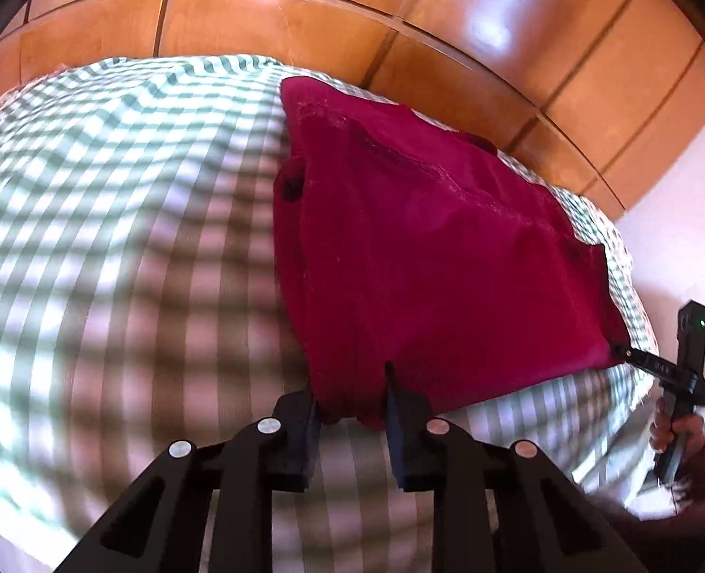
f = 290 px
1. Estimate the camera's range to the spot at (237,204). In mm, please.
I'd say 173 mm.
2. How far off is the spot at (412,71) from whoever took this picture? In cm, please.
Depth: 43.1 cm.
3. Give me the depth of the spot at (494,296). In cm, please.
It's 18.4 cm away.
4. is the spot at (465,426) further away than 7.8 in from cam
No.
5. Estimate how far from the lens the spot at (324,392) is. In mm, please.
Depth: 102 mm.
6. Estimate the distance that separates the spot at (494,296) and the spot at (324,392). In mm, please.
About 139 mm.
